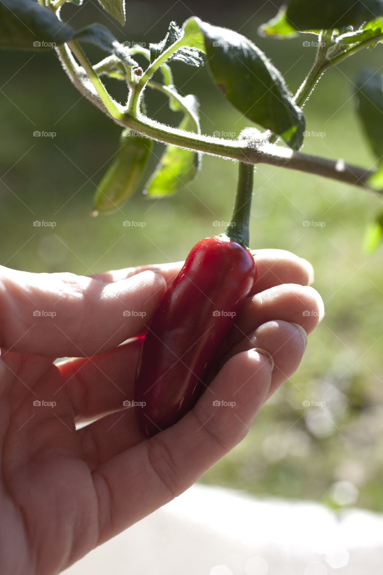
What would the red chili pepper @ column 190, row 330 measure tip to tip?
About 7cm, I think.
What would you say the width of the red chili pepper @ column 190, row 330 is?
I'd say 2cm.
Estimate depth: the green chili pepper @ column 123, row 172.
It's roughly 28cm from the lens.
Need depth of the red chili pepper @ column 190, row 330 from the camera.
I'd estimate 26cm.
